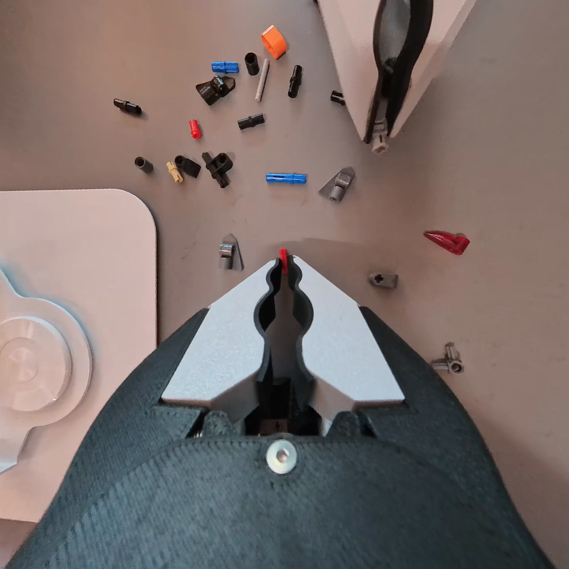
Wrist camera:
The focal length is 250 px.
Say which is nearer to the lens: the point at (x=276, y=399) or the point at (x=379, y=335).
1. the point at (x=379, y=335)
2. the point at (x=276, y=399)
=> 1
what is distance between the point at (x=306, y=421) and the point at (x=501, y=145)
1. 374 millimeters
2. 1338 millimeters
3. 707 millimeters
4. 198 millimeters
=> 4
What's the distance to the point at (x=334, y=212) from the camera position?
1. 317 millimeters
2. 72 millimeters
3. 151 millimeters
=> 3
